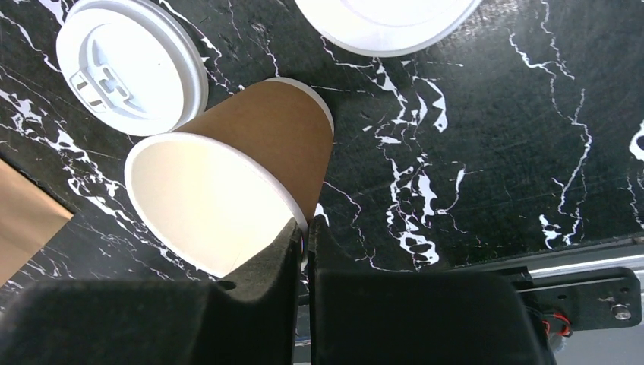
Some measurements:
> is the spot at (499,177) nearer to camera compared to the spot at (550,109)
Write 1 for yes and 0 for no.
0
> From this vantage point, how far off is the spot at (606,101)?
174 millimeters.
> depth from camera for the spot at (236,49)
194 millimeters.
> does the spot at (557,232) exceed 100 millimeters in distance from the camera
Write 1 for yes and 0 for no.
1
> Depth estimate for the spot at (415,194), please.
236 millimeters.
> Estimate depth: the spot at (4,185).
291 millimeters.
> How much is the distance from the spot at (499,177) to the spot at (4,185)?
408 millimeters.
